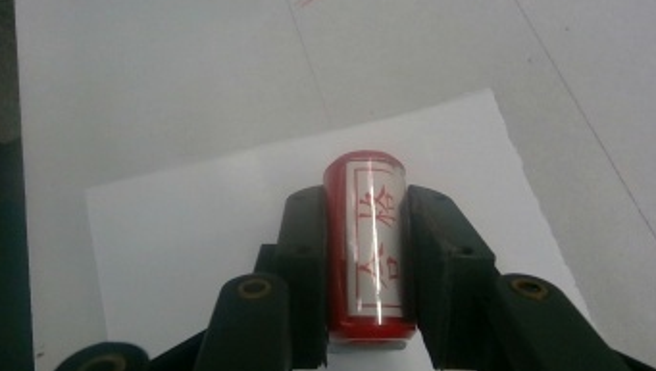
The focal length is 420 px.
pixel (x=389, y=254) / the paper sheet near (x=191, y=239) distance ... 2.9 in
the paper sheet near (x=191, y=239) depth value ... 5.3 in
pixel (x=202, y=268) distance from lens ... 5.2 in
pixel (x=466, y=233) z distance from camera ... 3.1 in
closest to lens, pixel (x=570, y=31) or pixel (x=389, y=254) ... Pixel (x=389, y=254)
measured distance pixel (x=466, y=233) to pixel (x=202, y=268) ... 3.4 in
